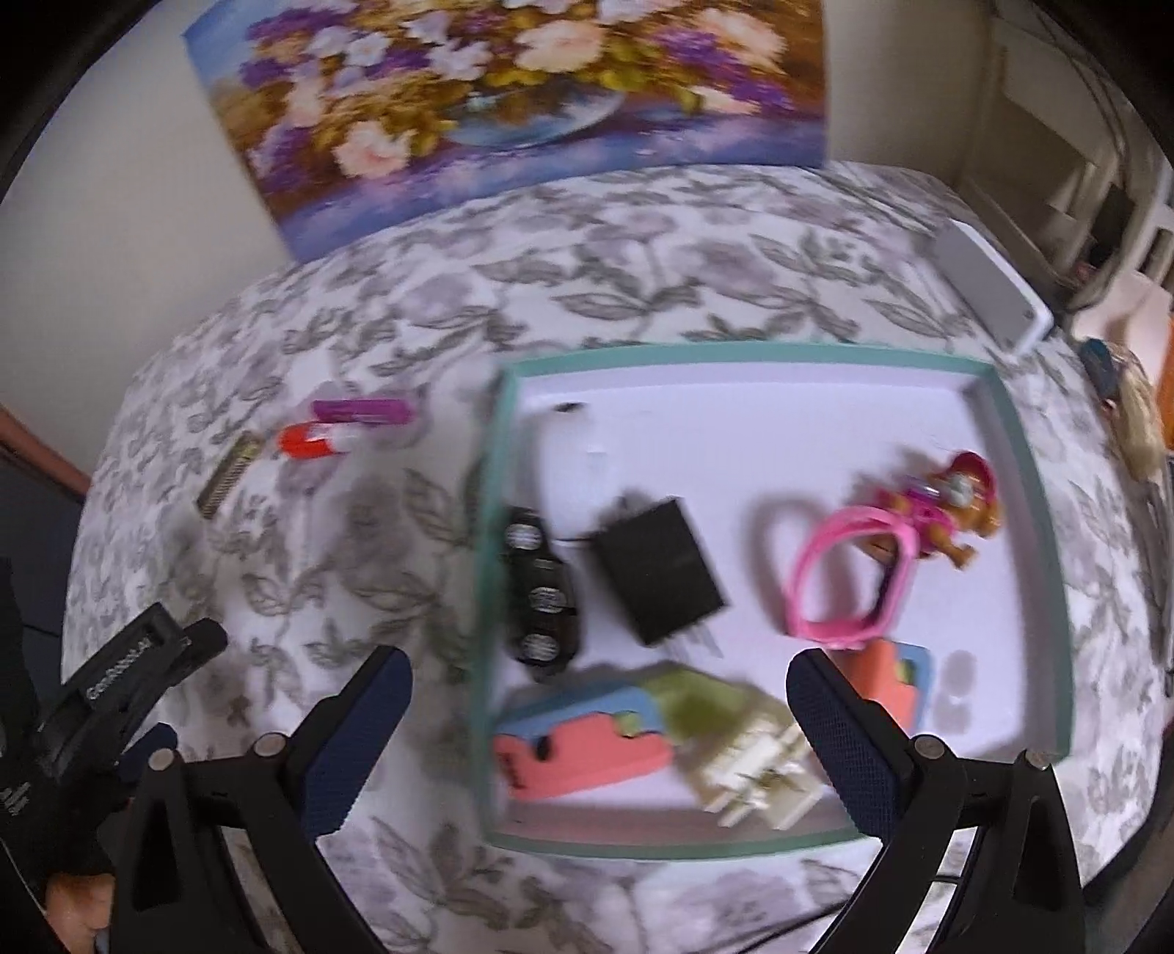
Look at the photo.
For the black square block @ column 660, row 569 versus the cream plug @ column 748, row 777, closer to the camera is the cream plug.
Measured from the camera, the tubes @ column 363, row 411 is 25.5 centimetres away.
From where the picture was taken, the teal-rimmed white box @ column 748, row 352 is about 21.2 centimetres away.
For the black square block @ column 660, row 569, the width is 3.9 centimetres.
